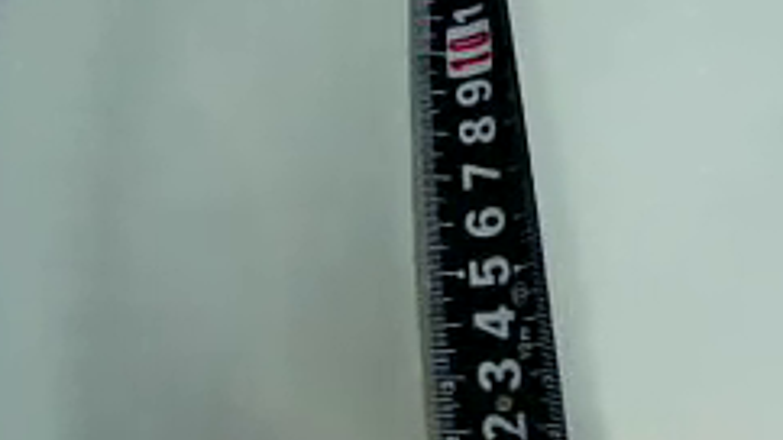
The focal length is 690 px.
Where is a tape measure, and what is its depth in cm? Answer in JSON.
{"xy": [503, 438], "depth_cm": 11.4}
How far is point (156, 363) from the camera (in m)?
0.142
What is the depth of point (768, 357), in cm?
13.2
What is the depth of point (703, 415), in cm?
12.9
